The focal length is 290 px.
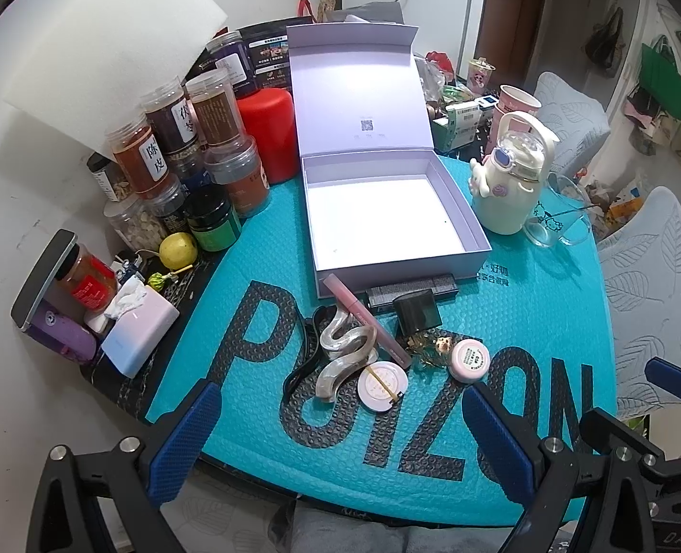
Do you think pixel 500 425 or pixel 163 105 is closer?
pixel 500 425

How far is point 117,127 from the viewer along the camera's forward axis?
24.2 cm

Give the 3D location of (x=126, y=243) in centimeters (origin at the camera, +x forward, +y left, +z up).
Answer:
(37.9, 34.4, 6.0)

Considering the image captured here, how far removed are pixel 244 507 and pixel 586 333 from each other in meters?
0.779

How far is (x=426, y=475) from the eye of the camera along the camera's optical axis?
24.2 centimetres

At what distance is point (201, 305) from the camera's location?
360mm

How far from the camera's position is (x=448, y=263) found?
1.125ft

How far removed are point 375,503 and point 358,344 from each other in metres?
0.172

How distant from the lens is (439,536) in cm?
19.4

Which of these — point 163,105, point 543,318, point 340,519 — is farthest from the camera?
point 543,318

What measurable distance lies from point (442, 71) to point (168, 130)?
0.748 meters

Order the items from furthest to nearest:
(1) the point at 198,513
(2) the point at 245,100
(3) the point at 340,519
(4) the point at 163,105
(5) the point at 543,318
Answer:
(1) the point at 198,513 > (2) the point at 245,100 > (5) the point at 543,318 > (4) the point at 163,105 > (3) the point at 340,519

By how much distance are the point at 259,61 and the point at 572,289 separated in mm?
642

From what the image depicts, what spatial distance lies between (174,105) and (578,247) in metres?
0.681

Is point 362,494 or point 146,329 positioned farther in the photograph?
point 146,329

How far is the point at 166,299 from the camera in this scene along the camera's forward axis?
36.9 cm

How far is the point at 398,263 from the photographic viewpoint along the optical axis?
1.073ft

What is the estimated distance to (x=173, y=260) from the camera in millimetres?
363

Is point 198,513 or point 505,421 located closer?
point 505,421

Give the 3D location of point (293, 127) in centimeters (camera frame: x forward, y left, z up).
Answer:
(42.3, 7.5, 24.0)

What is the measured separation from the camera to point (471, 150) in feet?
1.853

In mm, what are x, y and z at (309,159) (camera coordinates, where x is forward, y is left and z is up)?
(436, 48, 184)

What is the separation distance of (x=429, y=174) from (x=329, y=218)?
0.649 ft
